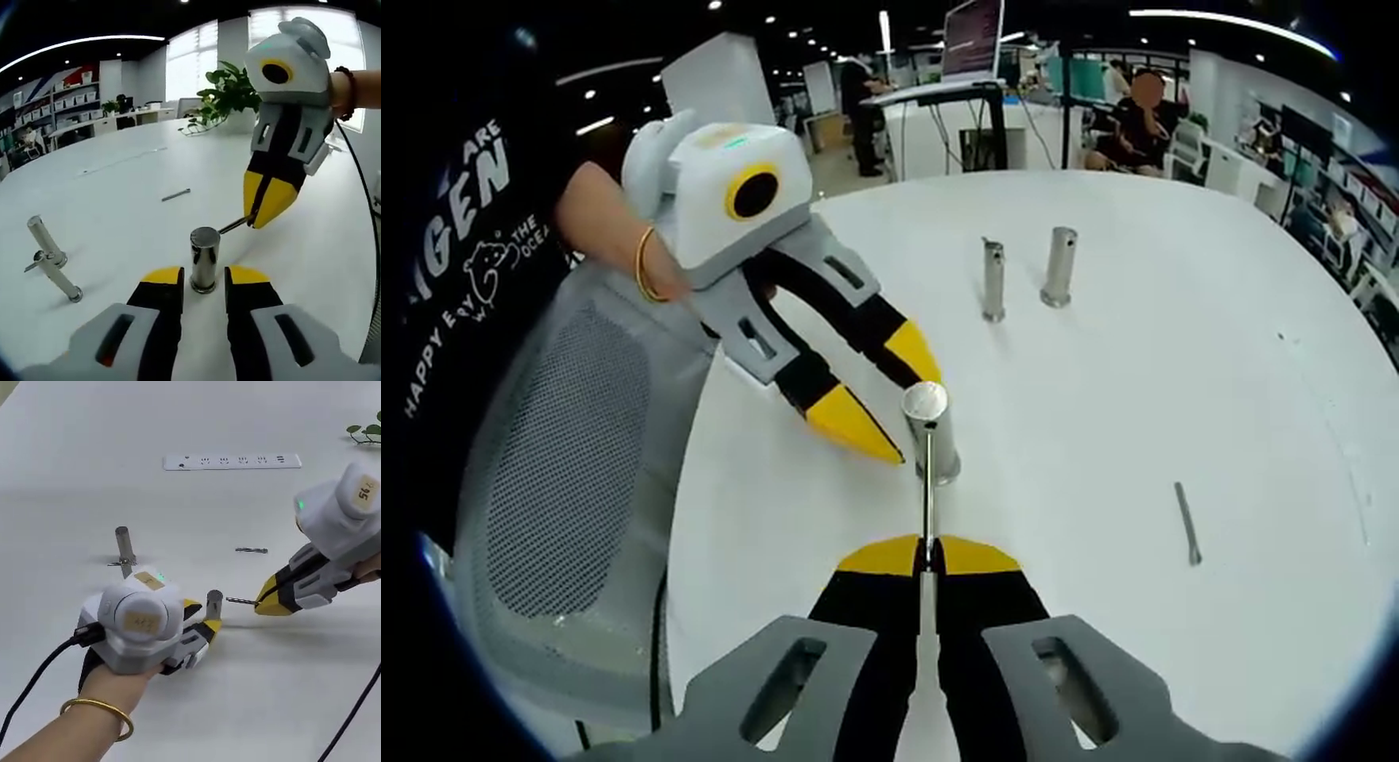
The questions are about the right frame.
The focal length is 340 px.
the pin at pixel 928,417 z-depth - 12.9 centimeters
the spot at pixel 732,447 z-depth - 21.2 centimeters
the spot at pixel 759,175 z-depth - 10.2 centimeters
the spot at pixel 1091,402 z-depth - 19.4 centimeters
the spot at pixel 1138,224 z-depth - 33.8 centimeters
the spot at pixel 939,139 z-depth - 152.7 centimeters
